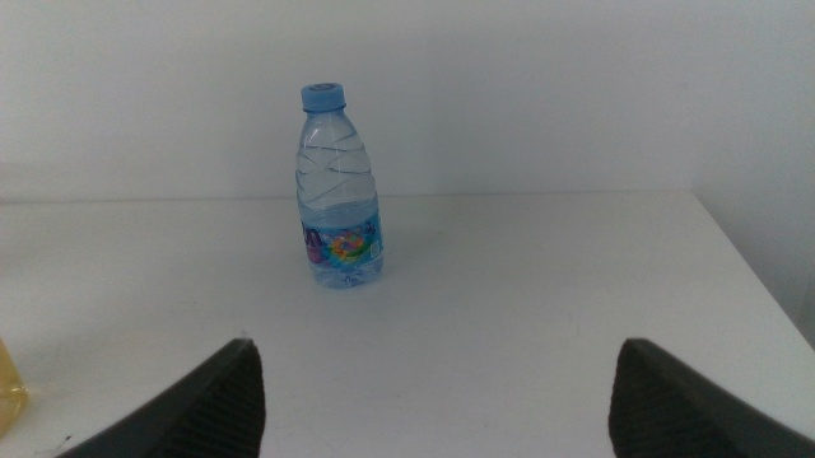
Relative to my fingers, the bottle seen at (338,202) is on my left.
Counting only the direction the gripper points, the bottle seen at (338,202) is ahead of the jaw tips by 0.33 m.
